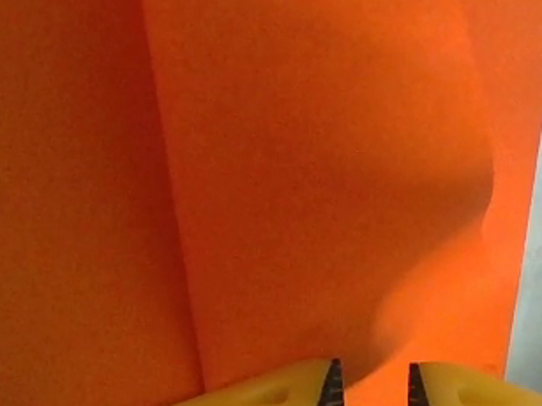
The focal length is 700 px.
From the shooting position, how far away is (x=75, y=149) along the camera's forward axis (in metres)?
0.065

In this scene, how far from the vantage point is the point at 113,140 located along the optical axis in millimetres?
67

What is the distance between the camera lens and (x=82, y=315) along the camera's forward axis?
71mm

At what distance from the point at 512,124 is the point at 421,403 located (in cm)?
4.4

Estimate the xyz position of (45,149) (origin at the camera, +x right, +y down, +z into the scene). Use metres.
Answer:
(-0.020, -0.005, 0.064)

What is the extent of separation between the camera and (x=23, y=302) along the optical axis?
6.8 centimetres

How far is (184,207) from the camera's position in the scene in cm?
7.3

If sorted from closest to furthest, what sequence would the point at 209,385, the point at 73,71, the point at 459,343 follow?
the point at 73,71 → the point at 209,385 → the point at 459,343

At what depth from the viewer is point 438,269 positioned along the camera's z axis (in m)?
0.099

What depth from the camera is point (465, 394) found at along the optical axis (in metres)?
0.079

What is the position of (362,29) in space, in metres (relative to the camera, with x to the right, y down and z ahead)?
(0.010, -0.020, 0.077)

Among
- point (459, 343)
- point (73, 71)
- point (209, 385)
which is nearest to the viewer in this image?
point (73, 71)

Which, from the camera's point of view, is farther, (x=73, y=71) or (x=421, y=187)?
(x=421, y=187)

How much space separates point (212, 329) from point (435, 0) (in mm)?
47

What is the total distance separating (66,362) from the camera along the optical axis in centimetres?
7.2

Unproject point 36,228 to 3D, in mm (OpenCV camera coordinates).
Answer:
(-21, 2, 66)

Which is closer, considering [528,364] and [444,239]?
[444,239]

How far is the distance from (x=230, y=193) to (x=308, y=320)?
22 mm

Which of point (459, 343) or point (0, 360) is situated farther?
point (459, 343)

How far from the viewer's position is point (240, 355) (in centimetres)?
8.4
